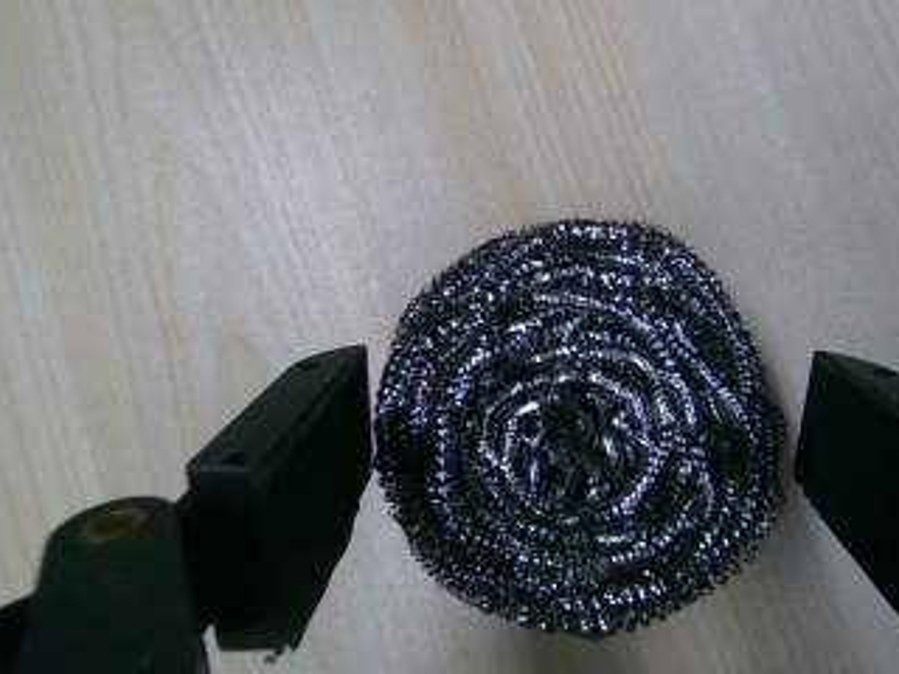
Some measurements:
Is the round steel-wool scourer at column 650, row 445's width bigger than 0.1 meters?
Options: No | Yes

No

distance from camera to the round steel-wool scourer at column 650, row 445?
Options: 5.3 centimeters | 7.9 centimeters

7.9 centimeters

